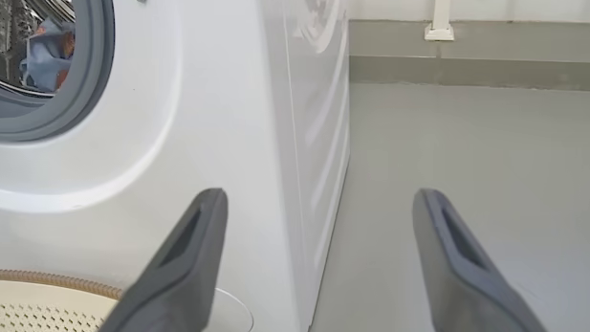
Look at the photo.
- Answer this for the image: pixel 64,274 closer to the camera than pixel 357,83?
A. Yes
B. No
- A
- Is pixel 249,89 or is pixel 79,298 the farther one from the camera?
A. pixel 249,89
B. pixel 79,298
- B
- From this vantage point, how far off is pixel 189,33?
A. 32.0 cm
B. 60.2 cm
- A
